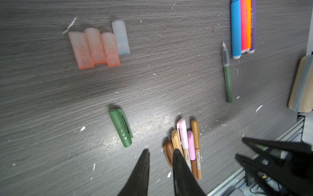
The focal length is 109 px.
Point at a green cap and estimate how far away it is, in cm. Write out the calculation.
Location: (120, 127)
Endpoints: (114, 108), (130, 144)
Size in the image = √((130 − 114)² + (144 − 108)²) = 39 px
True size ≈ 5.7 cm
Depth = focal length × true size / size in the image = 109 × 5.7 / 39 = 15.9 cm
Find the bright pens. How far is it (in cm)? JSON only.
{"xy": [242, 27], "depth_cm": 21.9}
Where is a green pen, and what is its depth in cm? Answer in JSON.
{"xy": [228, 81], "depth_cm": 23.7}
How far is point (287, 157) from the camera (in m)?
0.165
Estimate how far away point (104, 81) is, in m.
0.147
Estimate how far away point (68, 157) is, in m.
0.144
